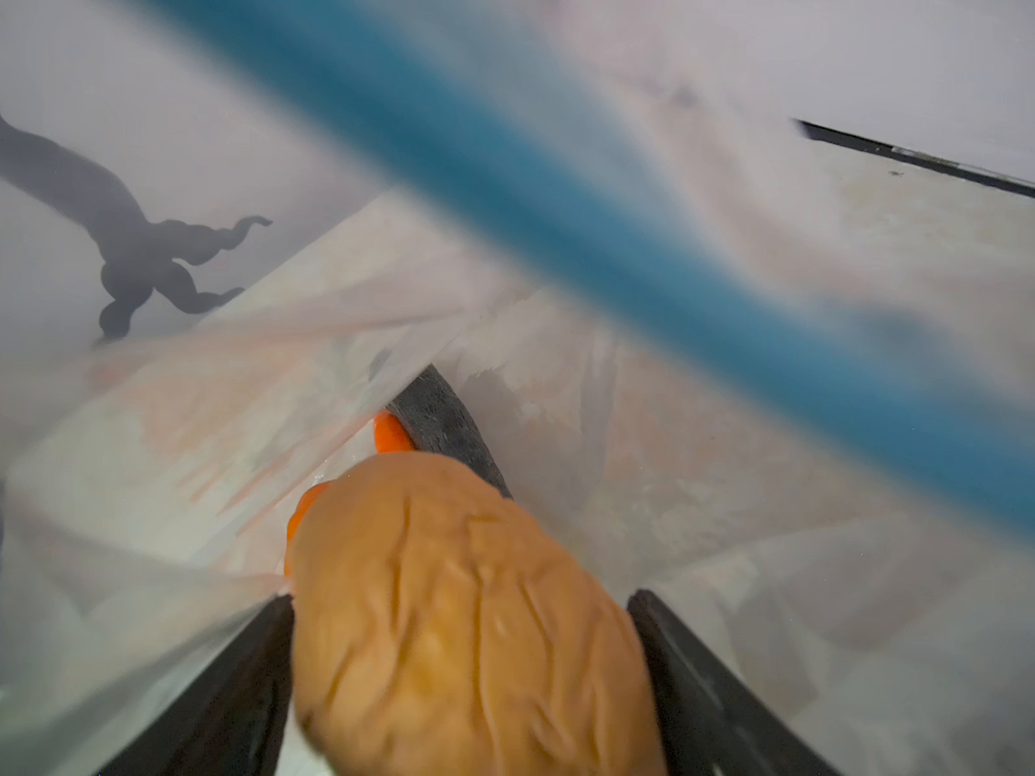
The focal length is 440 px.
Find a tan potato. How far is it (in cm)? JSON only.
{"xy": [471, 664], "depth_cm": 6.6}
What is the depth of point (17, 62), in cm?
33.2
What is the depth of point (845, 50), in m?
0.342
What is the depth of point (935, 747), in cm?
16.5
